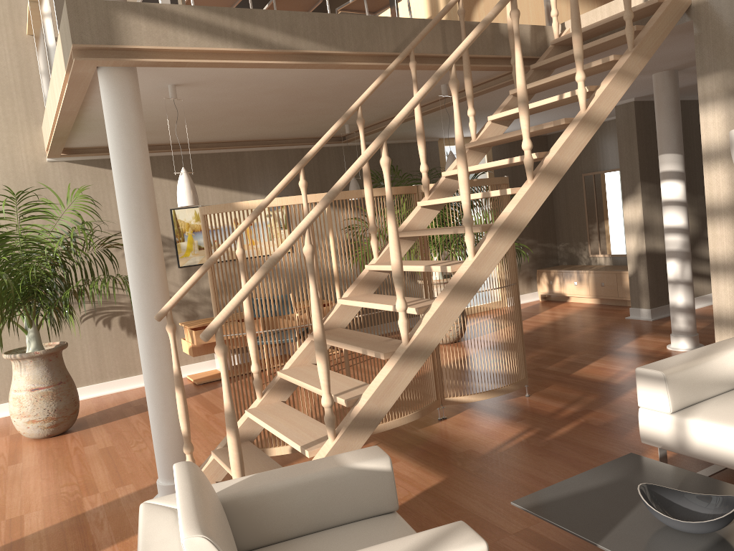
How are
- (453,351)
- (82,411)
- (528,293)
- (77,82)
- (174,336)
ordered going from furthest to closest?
(528,293) → (453,351) → (82,411) → (77,82) → (174,336)

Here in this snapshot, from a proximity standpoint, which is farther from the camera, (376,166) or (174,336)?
(376,166)

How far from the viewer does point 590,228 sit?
8.86m

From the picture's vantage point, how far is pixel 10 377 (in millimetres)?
6080

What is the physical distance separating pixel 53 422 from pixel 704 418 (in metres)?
4.61

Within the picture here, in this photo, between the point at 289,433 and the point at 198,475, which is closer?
the point at 198,475

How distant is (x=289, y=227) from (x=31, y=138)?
9.10 feet

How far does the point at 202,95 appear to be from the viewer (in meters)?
4.61

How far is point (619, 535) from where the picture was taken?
2.14 m

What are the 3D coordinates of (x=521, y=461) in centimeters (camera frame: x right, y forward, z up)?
(87, 359, -105)

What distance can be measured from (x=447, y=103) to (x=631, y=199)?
103 inches

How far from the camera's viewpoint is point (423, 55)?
13.6ft

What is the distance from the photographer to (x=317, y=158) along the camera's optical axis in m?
7.57

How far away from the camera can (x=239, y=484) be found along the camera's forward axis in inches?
88.3

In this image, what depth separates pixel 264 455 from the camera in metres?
3.21

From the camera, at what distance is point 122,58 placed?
3301 mm

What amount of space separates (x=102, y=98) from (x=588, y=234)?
23.4 ft

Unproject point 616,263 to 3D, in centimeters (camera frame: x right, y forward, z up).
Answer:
(337, 859, 16)

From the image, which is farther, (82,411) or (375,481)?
(82,411)

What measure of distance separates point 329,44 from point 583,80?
58.6 inches

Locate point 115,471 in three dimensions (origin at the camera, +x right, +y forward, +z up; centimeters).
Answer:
(-167, 421, -129)

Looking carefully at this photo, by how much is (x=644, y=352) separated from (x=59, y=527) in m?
4.72

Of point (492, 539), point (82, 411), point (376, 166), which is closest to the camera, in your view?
point (492, 539)
